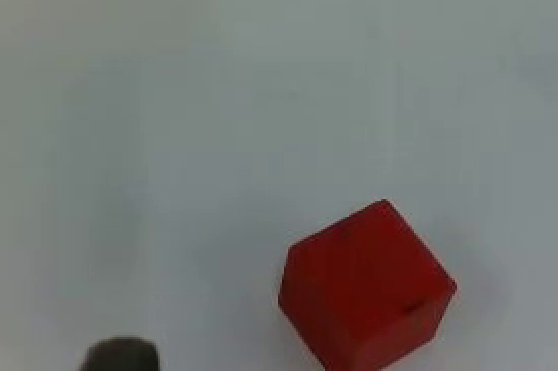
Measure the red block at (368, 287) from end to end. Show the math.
True size ≈ 6.7 cm
Edge pixels: (300, 335), (425, 248)
Size in pixels = sqrt((425 - 300)^2 + (335 - 248)^2) = 152 px
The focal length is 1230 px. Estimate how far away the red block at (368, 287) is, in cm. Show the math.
Distance from the camera = focal length * true size / size in pixels = 1230 * 6.7 / 152 = 54.2 cm
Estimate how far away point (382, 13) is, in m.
0.67
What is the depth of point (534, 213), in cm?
59.2
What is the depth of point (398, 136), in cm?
61.7
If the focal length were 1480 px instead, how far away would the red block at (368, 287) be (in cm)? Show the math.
Distance from the camera = focal length * true size / size in pixels = 1480 * 6.7 / 152 = 65.2 cm
